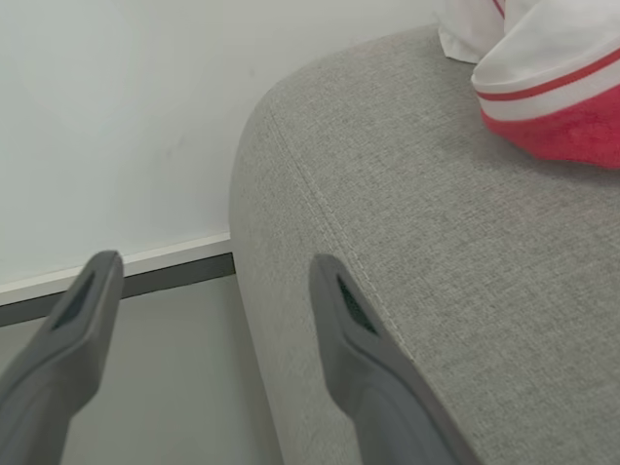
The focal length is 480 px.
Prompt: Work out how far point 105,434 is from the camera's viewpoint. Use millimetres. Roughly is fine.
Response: 481

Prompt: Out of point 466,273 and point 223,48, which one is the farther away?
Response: point 223,48

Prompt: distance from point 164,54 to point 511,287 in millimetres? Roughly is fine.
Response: 395

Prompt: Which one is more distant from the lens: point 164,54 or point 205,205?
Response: point 205,205

